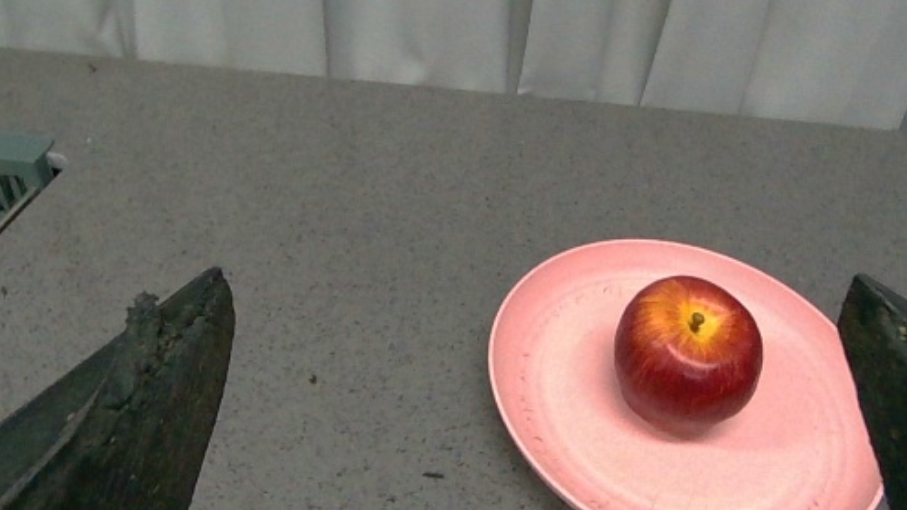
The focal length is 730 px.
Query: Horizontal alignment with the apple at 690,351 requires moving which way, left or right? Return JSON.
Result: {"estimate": "right"}
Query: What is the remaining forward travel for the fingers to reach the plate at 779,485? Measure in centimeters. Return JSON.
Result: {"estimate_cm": 17.2}
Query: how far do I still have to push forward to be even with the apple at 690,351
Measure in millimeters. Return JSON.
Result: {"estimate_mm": 203}
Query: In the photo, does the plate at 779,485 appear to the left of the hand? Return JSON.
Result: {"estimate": false}
